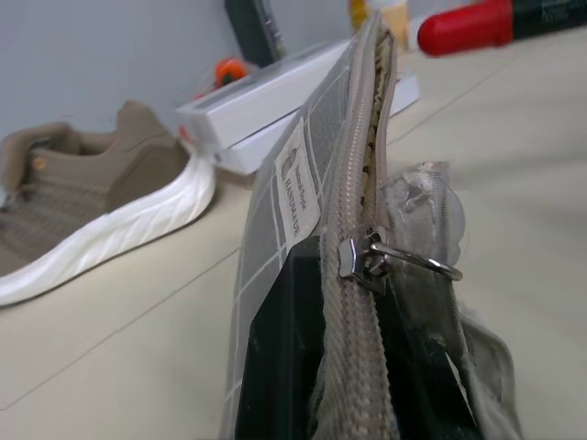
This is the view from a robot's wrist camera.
From the viewpoint of this photo, the zipper slider at pixel [359, 257] is 2.5 in away.
The camera is separated from the zipper teeth at pixel [348, 183] by 3.0 in.
Between pixel [330, 320] and pixel [456, 15], the lens is nearest to pixel [330, 320].
The actual distance between the zipper teeth at pixel [348, 183] and pixel [289, 96] is close to 10.6 in.
